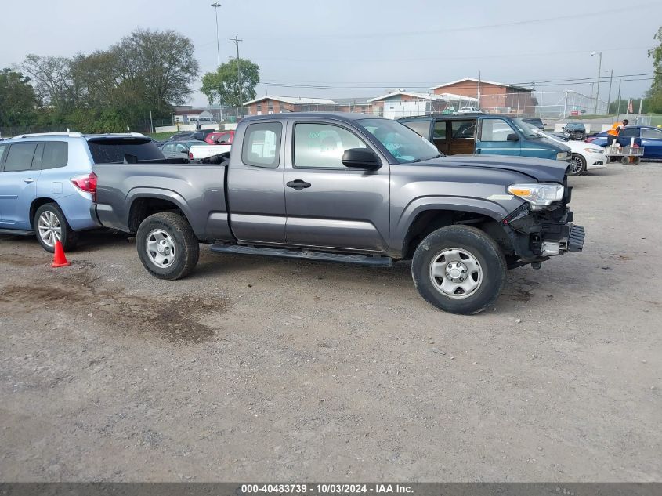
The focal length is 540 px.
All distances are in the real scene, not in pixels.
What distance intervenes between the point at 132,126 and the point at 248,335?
71.3m

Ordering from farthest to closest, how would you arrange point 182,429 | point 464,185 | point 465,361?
point 464,185, point 465,361, point 182,429

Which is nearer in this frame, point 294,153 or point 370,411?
point 370,411

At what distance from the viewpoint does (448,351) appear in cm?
430

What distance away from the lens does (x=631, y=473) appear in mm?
2801

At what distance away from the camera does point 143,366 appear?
4188 millimetres

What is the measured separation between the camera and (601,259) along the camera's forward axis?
691 cm

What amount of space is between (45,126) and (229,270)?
71568mm

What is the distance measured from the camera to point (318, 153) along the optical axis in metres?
5.59

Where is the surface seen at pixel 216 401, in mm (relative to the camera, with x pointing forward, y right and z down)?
(3623, -773, 1037)

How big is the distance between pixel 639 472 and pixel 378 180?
322 cm

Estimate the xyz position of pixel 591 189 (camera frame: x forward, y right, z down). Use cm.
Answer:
(1384, 673, -152)

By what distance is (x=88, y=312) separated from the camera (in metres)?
5.44

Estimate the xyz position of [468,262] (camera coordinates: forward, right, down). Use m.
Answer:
(4.96, 1.27, 0.14)

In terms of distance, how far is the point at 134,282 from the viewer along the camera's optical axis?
6430 mm

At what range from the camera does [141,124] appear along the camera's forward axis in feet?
232

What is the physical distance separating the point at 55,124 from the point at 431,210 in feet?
247

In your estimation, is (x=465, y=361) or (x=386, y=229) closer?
(x=465, y=361)

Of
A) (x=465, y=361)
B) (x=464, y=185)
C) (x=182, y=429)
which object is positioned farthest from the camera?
(x=464, y=185)

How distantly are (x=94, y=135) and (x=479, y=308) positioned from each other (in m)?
6.16

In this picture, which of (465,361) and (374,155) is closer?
(465,361)

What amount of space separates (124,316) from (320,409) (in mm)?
2692

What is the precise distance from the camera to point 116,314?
5.36 m
